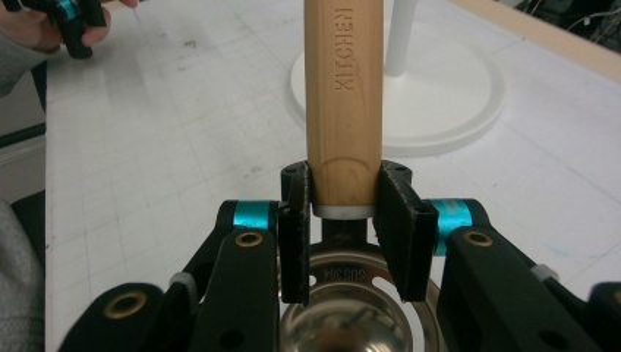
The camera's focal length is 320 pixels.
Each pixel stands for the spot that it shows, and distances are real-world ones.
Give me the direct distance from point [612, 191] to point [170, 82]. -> 410 millimetres.
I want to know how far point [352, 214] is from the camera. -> 85 millimetres.
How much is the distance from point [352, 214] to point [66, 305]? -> 218 millimetres.
